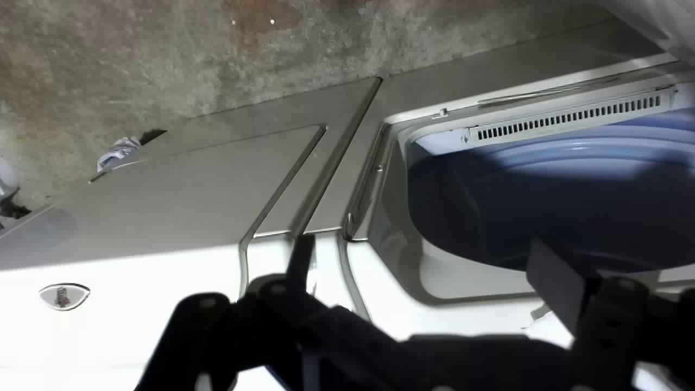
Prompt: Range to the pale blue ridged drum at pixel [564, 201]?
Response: 91.9 cm

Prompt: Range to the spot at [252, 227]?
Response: 49.5 cm

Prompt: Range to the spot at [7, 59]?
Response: 137.0 cm

